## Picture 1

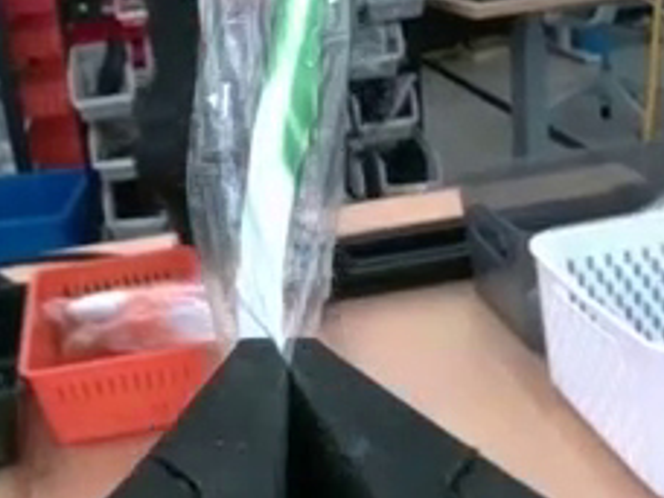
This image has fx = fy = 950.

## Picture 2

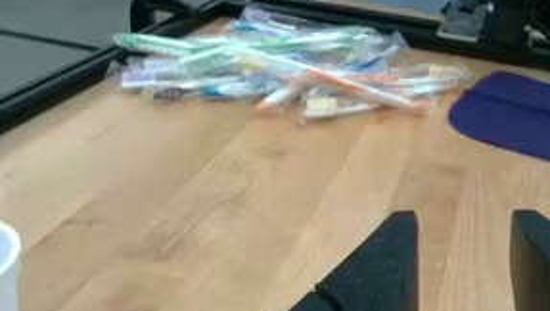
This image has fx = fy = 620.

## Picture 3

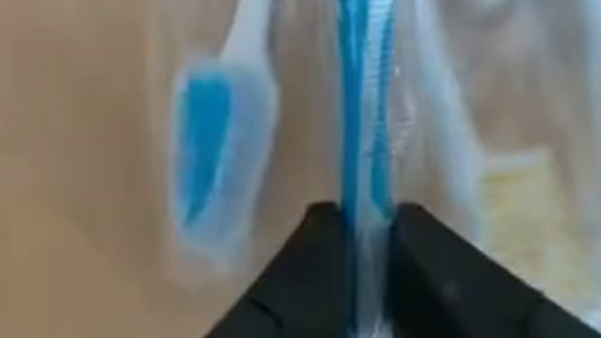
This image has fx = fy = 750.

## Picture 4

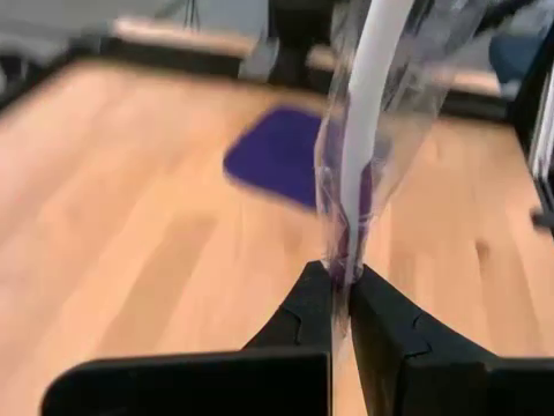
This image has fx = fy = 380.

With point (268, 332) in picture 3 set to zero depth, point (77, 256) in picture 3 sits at two inches.
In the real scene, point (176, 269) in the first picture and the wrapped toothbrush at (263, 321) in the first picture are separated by twenty-one inches, point to point.
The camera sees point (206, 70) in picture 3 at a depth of five inches.
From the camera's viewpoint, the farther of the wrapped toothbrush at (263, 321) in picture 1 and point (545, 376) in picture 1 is point (545, 376) in picture 1.
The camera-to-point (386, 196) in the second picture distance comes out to eighteen inches.
